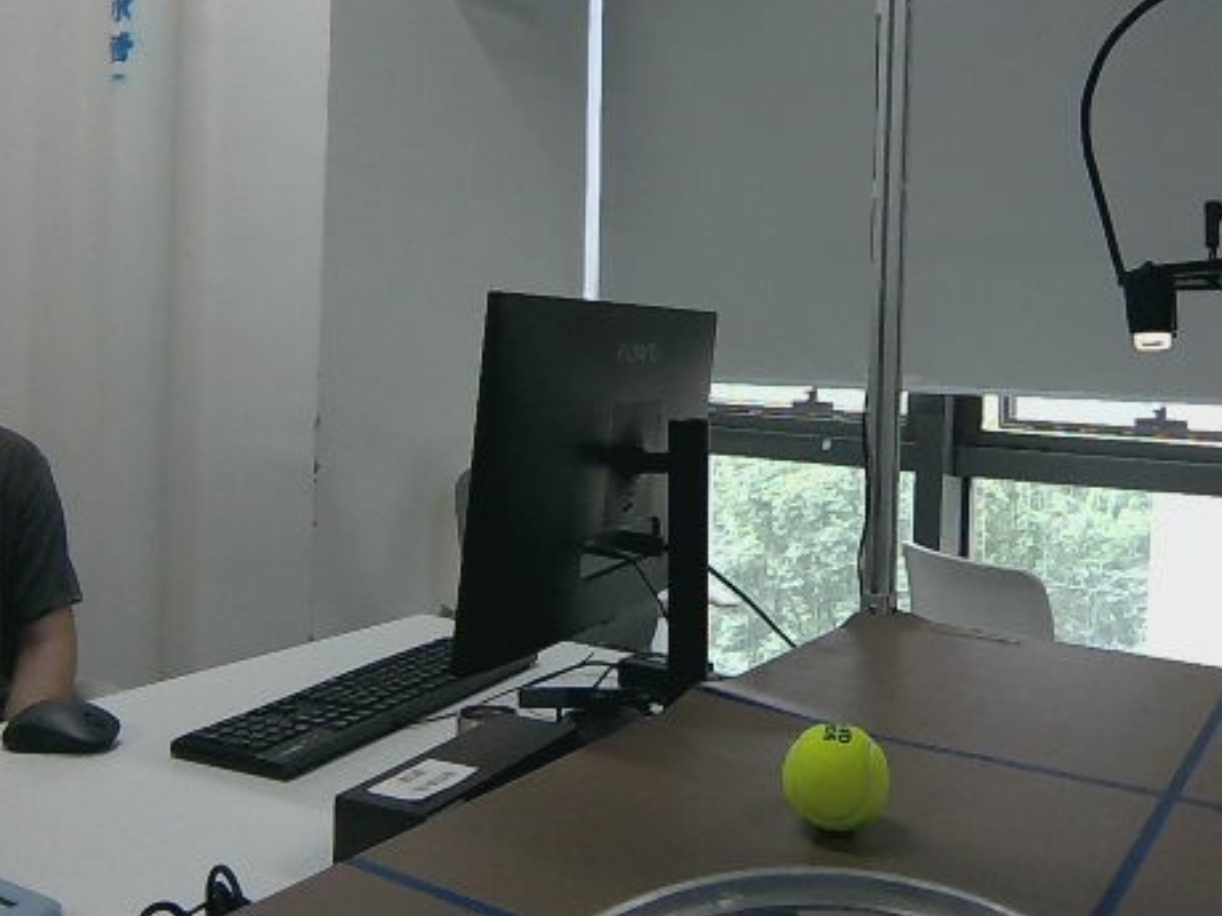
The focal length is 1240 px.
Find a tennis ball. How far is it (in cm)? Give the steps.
Location: (837, 768)
Edges: (835, 725), (835, 832)
Apparent size = 832 - 725 = 107 px
Real size ~ 6.4 cm
Depth = focal length * real size / apparent size = 1240 * 6.4 / 107 = 74.2 cm
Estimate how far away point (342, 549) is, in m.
2.356
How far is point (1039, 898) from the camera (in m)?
0.713
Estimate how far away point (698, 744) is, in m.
0.950
